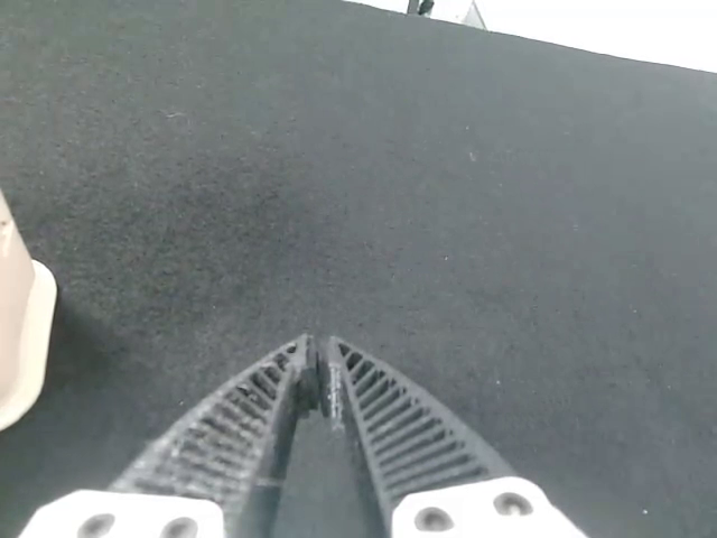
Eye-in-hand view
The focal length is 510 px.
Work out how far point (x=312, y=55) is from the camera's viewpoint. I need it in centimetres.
35.6 cm
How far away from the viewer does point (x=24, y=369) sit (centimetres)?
18.8 cm
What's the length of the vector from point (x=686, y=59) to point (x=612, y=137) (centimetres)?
46.7 cm
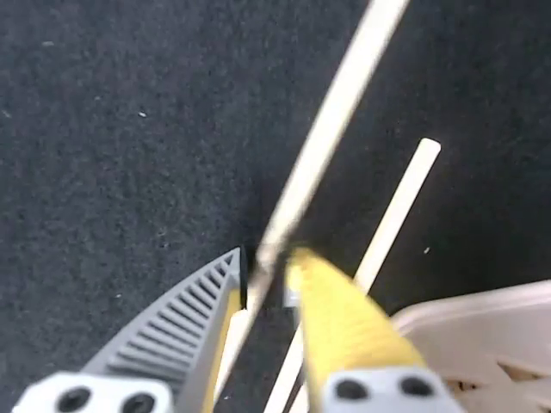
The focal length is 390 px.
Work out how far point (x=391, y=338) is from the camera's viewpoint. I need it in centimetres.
9.0 cm
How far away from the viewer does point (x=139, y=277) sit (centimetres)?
12.8 cm
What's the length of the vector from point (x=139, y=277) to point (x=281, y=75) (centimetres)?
7.8 cm
